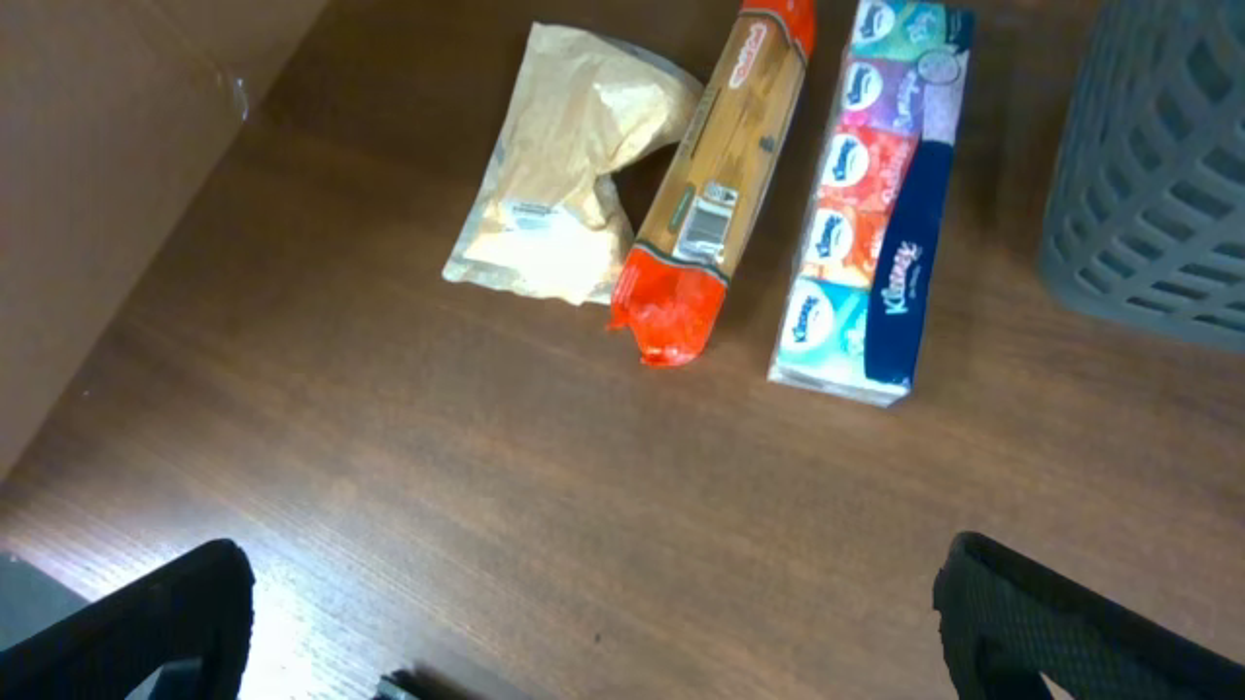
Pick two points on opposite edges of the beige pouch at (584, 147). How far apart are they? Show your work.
Physical size ≈ 19.3 cm
Edges: (531, 295), (622, 43)
Apparent size = √((622 - 531)² + (295 - 43)²) = 268 px
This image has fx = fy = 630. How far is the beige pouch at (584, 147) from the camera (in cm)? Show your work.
Distance = focal length × physical size / apparent size = 630 × 19.3 / 268 = 45.4 cm
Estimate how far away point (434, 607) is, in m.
0.390
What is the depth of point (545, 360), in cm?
43.0
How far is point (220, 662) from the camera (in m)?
0.090
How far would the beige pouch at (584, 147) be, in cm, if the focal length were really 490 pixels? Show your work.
Distance = focal length × physical size / apparent size = 490 × 19.3 / 268 = 35.3 cm
